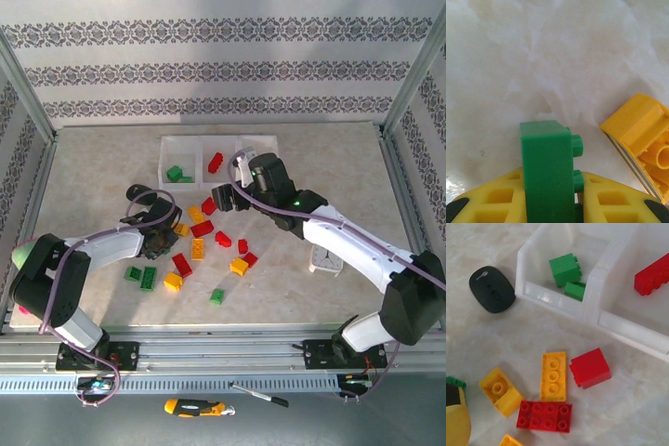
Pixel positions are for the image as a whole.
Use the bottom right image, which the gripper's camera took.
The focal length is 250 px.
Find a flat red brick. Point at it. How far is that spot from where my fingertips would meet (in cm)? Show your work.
Where the fingertips would meet: at (575, 417), depth ≈ 9.3 cm
Flat red brick: at (545, 415), depth ≈ 28.6 cm
Ahead = object depth − fingertip depth = 28.6 − 9.3 = 19.3 cm
Right of the fingertips ≈ -3.4 cm
Down from the fingertips ≈ 7.1 cm
Total distance = √(ahead² + right² + down²) = √(19.3² + (-3.4)² + 7.1²) = 20.8 cm
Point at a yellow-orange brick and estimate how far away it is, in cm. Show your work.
Position in the image: (553, 376)
Edges: (540, 376), (566, 376)
Apparent span = 566 − 540 = 26 px
Actual span ≈ 3.3 cm
Distance = focal length × actual span ÷ apparent span = 250 × 3.3 ÷ 26 = 31.7 cm
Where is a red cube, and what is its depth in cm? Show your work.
Position in the image: (589, 368)
Edges: (573, 376), (606, 362)
Apparent span = √((606 − 573)² + (376 − 362)²) = 36 px
Actual span ≈ 4.2 cm
Distance = focal length × actual span ÷ apparent span = 250 × 4.2 ÷ 36 = 29.2 cm
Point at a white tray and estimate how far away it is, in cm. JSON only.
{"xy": [589, 313], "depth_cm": 31.2}
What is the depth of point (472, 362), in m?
0.359
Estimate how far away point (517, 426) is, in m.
0.285
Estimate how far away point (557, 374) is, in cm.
31.4
